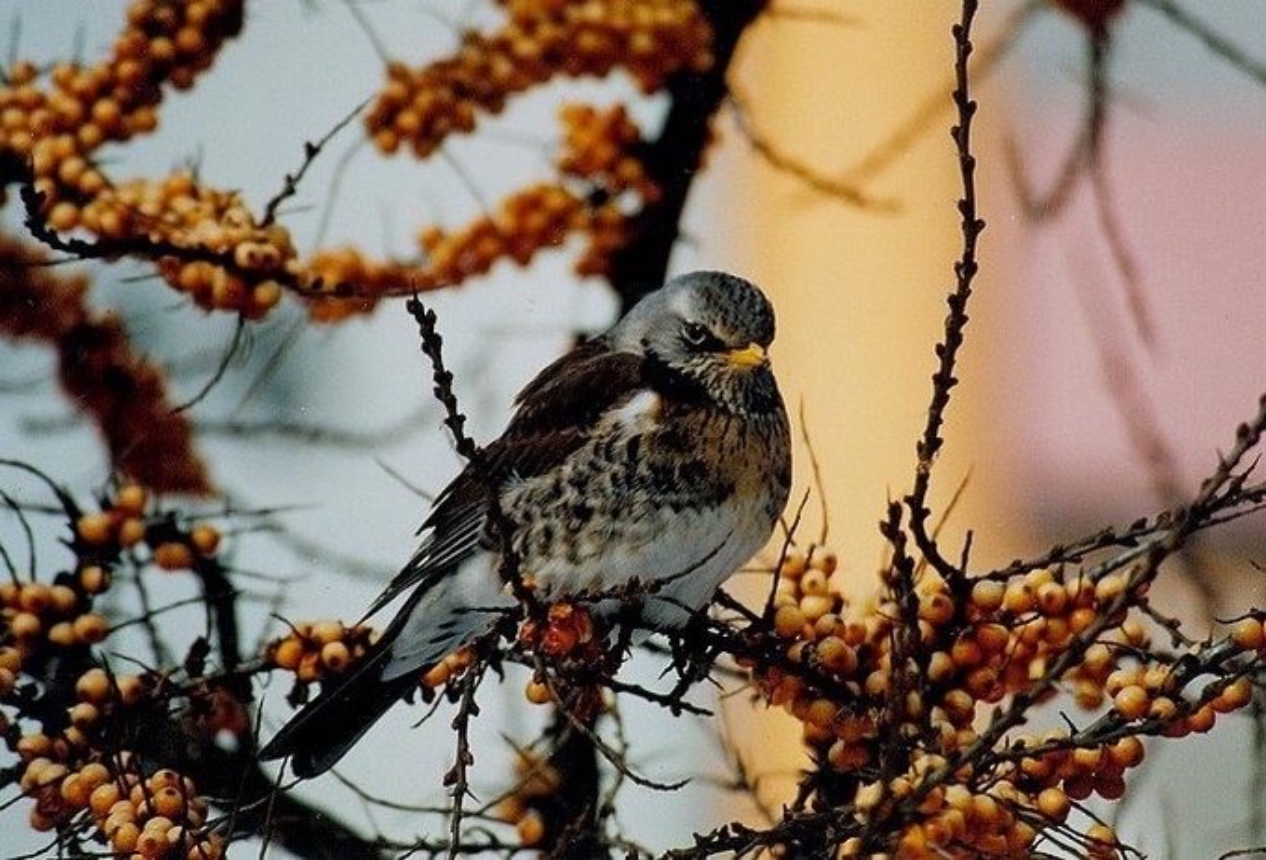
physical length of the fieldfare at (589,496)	22.5 centimeters.
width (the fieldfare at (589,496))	9.4 centimeters.
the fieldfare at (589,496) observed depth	92.7 centimeters.
